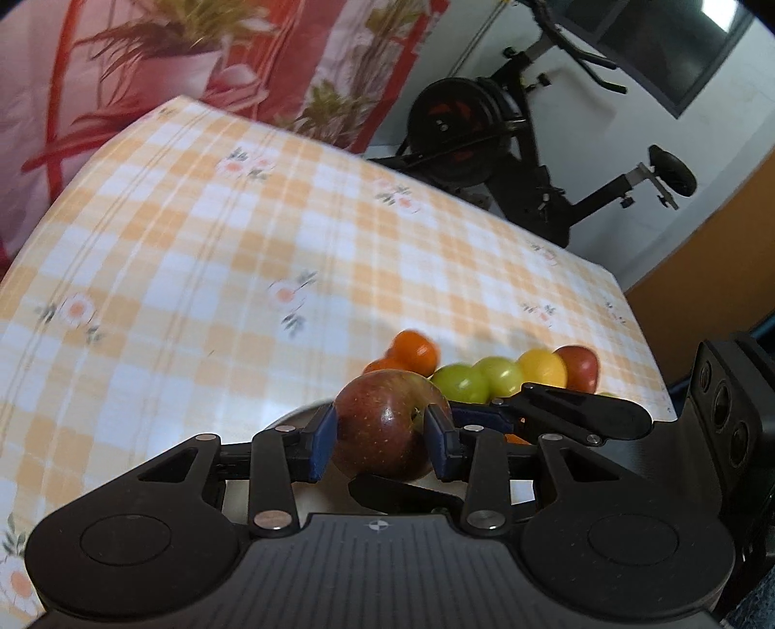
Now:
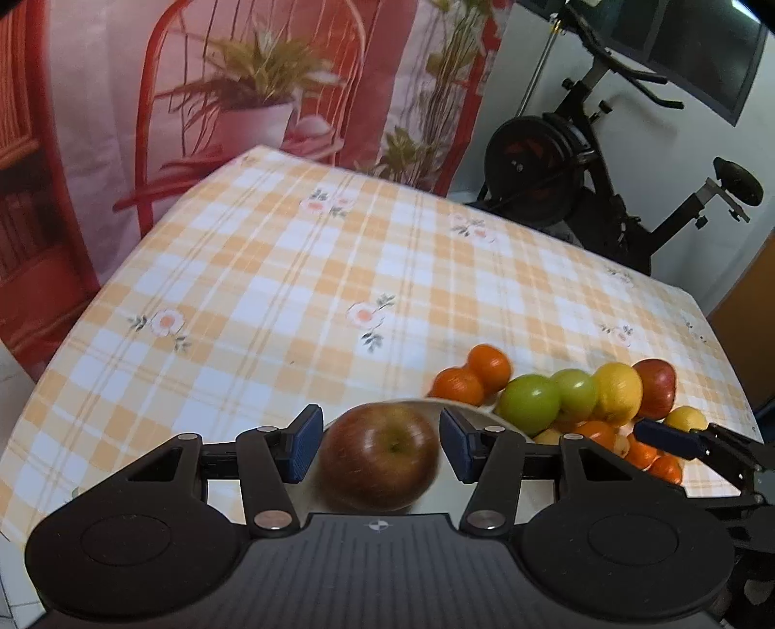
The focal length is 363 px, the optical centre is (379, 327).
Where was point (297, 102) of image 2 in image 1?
[224, 50]
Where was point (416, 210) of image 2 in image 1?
[339, 174]
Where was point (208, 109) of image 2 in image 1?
[130, 56]
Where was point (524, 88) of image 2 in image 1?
[461, 50]
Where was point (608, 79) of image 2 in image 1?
[552, 54]
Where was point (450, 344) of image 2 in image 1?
[373, 326]
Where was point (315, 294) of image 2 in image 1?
[232, 272]
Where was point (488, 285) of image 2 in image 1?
[412, 260]
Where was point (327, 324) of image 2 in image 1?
[246, 307]
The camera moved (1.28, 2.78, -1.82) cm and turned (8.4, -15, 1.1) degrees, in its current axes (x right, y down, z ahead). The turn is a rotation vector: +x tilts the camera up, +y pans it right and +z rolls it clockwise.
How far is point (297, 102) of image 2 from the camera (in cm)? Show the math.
In image 1: (224, 50)
Lens distortion: too large to triangulate
Depth ≈ 52.5 cm
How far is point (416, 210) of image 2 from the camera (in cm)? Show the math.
In image 1: (339, 174)
Lens distortion: too large to triangulate
Depth ≈ 45.5 cm
